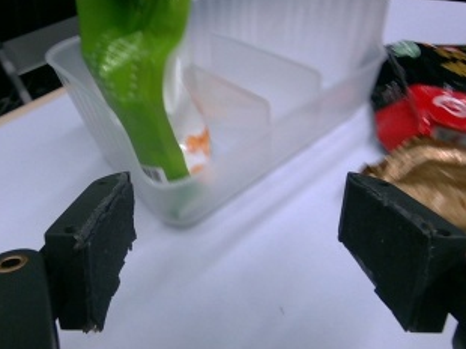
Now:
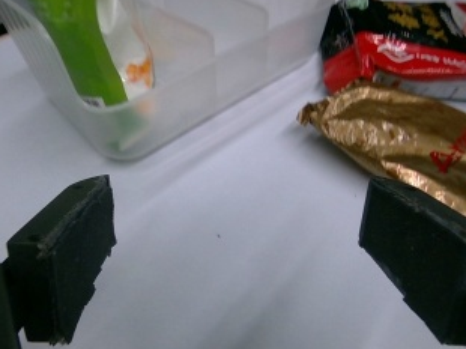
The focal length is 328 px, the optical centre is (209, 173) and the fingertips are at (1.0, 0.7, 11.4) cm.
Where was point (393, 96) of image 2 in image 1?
[459, 157]
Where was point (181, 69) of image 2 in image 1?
[232, 129]
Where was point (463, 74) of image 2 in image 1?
out of view
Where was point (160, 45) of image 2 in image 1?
[211, 106]
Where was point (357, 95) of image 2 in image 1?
[417, 156]
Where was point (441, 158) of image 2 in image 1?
out of view
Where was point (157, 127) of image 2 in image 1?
[213, 192]
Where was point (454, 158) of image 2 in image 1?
out of view
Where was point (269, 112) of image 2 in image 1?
[323, 168]
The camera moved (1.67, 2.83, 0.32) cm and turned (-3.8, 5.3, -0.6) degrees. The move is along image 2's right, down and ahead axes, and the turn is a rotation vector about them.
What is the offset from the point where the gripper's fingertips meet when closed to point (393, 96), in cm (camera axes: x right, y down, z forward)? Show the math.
In image 1: (459, 157)
Lens distortion: small
Without the rotation = (459, 157) rotated by (3.8, -5.3, 0.6) degrees = (415, 139)
Parallax in y = 139 - 96 = 43 px
Pixels from centre = 139 - 173 = -34 px
Depth = (focal length * move down - pixels from centre * move ahead) / parallax = (328 * 2.83 - (-34) * 0.32) / 43 = (928.24 - (-10.88)) / 43 = 939.12 / 43 = 21.8 cm
Right of the camera ~ 12.4 cm
Down from the camera ~ -5.2 cm
From the fingertips = (right, down, depth) - fingertips = (12.4, -5.2, 21.8) - (1.0, 0.7, 11.4) = (11.4, -5.9, 10.4) cm
Between the fingers? no
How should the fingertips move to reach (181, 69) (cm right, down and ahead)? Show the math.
In image 1: (232, 129)
Lens distortion: small
Without the rotation = (232, 129) rotated by (3.8, -5.3, 0.6) degrees = (202, 107)
Parallax in y = 107 - 69 = 38 px
Pixels from centre = 107 - 173 = -66 px
Depth = (focal length * move down - pixels from centre * move ahead) / parallax = (328 * 2.83 - (-66) * 0.32) / 38 = (928.24 - (-21.12)) / 38 = 949.36 / 38 = 25.0 cm
Right of the camera = (x - centre x) * depth / focal length = (181 - 209) * 25.0 / 328 = -2.1 cm
Down from the camera = (y - centre y) * depth / focal length = (69 - 173) * 25.0 / 328 = -7.9 cm
From the fingertips = (right, down, depth) - fingertips = (-2.1, -7.9, 25.0) - (1.0, 0.7, 11.4) = (-3.1, -8.6, 13.6) cm
Between the fingers? no
